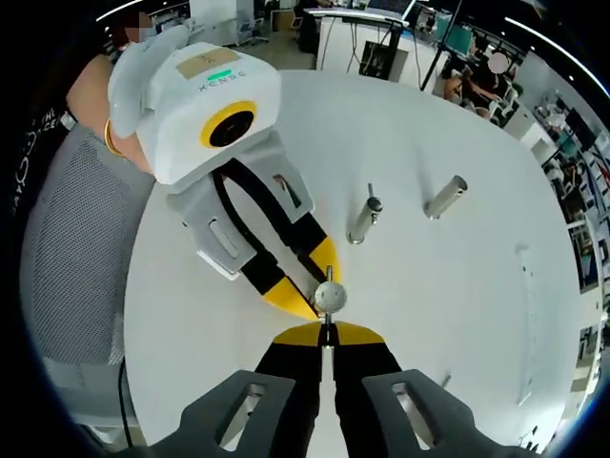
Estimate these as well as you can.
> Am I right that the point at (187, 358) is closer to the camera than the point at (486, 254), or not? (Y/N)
Y.
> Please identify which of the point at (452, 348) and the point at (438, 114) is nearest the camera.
The point at (452, 348), it seems.
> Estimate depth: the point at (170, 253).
Around 18 cm.
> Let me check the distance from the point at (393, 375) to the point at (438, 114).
It comes to 50 cm.
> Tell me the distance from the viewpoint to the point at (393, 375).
About 5 cm.
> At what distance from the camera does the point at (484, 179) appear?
About 27 cm.
